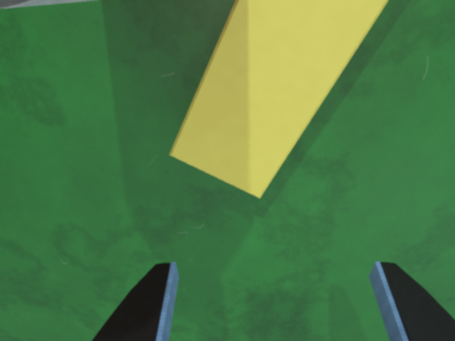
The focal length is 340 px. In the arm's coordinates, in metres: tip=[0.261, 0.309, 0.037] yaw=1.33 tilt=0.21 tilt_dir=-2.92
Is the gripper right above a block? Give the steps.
Block: pixel (268, 84)
Where the gripper would land: (277, 161)
Error right in the image: about -0.005 m
Error up in the image: about 0.048 m
Image right, in the arm's axes = (cos(yaw), sin(yaw)) = (cos(1.33), sin(1.33)) = (0.238, 0.971)
Image up, in the arm's axes = (-sin(yaw), cos(yaw)) = (-0.971, 0.238)
Move = error right * image right + error up * image up = -0.005 * (0.238, 0.971) + 0.048 * (-0.971, 0.238) = (-0.048, 0.007) m
New position = tip + move = (0.261, 0.309) + (-0.048, 0.007) = (0.213, 0.316) m
Length of the move = sqrt((-0.048)^2 + 0.007^2) = 0.049 m
Lined up (within 0.02 m)? 0.049 >= 0.02, so no
